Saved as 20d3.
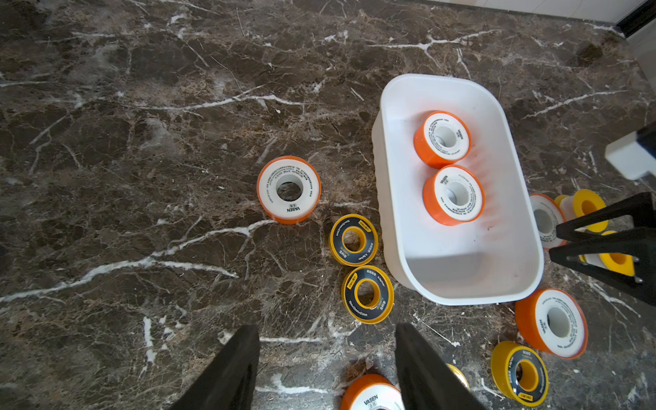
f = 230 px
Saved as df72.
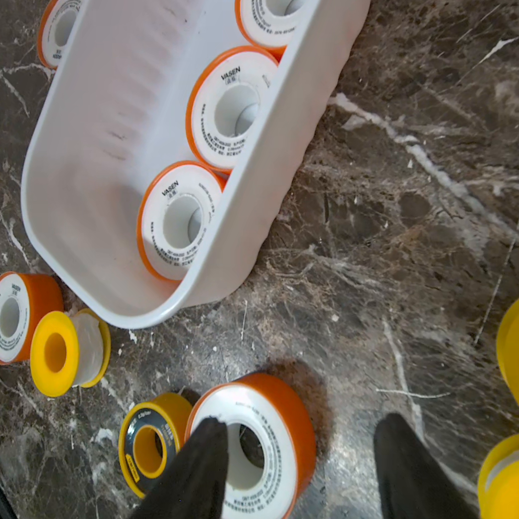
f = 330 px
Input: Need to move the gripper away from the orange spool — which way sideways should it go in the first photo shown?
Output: left
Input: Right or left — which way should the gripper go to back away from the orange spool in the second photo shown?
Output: right
